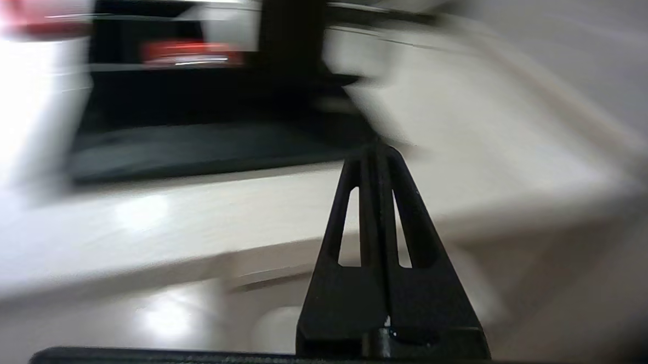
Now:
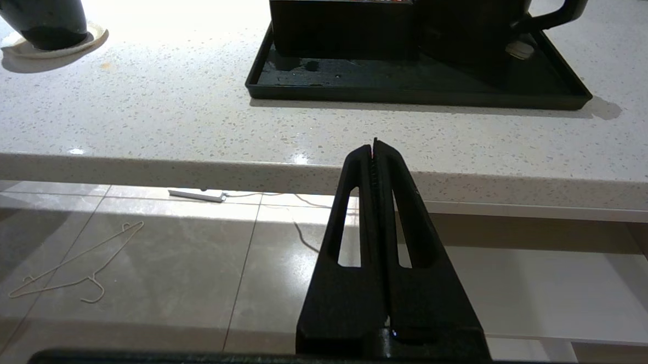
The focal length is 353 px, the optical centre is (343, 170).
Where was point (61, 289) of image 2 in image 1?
out of view
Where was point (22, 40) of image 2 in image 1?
out of view
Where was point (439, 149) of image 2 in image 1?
[277, 217]
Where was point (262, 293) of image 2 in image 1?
out of view
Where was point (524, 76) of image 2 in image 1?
[348, 131]
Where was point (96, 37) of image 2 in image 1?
out of view
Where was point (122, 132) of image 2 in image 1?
out of view
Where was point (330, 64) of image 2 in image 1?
[156, 133]
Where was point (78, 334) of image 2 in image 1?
out of view
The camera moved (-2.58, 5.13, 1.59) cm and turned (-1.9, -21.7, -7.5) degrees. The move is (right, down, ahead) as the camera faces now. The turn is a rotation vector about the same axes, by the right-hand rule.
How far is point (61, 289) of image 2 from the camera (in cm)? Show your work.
Same point in image 1: out of view, so can't triangulate
Depth by eye ≈ 112.1 cm
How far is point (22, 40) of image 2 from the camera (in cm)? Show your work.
Same point in image 1: out of view, so can't triangulate
Depth by eye ≈ 43.2 cm
